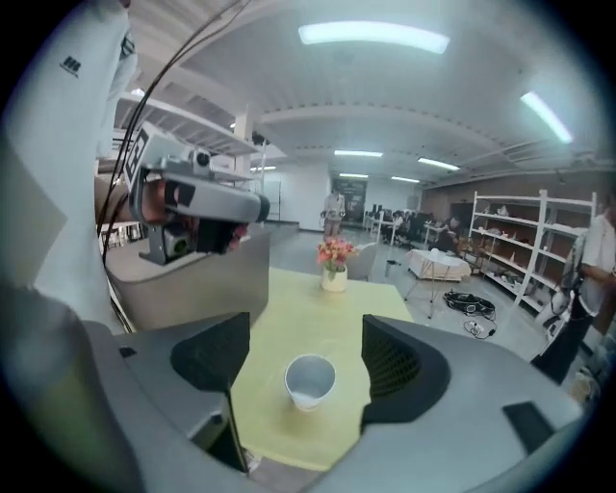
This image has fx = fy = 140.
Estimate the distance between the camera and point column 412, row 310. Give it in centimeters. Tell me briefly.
151 cm, roughly.
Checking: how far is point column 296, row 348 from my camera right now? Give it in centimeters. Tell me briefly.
Depth: 31 cm.
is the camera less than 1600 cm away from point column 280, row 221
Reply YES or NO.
YES
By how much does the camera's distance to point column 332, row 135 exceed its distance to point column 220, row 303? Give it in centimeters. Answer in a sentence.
I'd say 302 cm.
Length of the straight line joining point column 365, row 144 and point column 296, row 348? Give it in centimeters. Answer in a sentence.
It's about 492 cm.
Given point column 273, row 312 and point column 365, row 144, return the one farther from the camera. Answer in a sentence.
My answer is point column 365, row 144.
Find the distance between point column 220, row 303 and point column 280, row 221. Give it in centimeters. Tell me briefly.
Looks like 654 cm.
